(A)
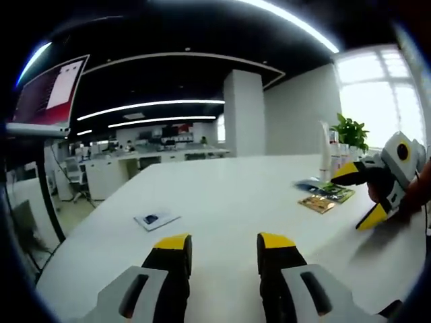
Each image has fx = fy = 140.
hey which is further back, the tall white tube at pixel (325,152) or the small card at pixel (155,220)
the tall white tube
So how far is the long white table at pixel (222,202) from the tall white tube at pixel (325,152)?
34.9cm
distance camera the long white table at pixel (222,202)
28.2cm
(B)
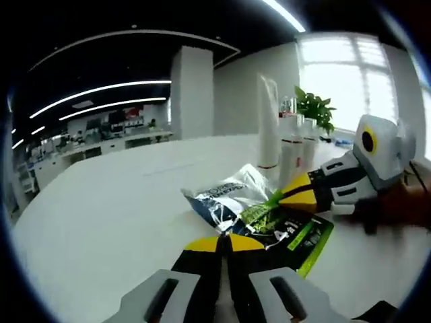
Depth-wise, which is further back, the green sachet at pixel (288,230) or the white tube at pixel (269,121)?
the white tube
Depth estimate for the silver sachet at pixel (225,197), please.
16.9cm
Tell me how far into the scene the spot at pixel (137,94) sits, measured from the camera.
385.5cm
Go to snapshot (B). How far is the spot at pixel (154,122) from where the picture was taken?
441.9cm
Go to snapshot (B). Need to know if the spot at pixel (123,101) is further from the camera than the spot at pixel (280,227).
yep
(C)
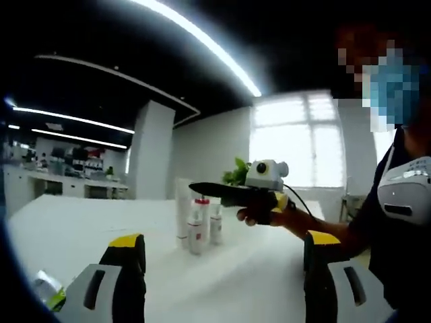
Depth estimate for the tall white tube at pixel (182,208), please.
33.8cm
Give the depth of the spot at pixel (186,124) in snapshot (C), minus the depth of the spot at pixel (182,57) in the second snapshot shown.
187.3cm
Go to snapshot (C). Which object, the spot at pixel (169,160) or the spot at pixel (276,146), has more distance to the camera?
the spot at pixel (169,160)
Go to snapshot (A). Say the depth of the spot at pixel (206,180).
46.4cm
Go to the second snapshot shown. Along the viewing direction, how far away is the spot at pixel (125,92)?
359.3cm
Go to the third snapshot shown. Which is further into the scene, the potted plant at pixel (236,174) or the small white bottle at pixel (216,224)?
the potted plant
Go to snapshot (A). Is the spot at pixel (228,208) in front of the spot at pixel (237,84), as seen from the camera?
yep
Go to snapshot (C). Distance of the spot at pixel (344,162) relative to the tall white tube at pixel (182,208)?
245.1cm
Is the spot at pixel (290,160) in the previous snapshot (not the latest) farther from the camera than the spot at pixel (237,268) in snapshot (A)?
yep
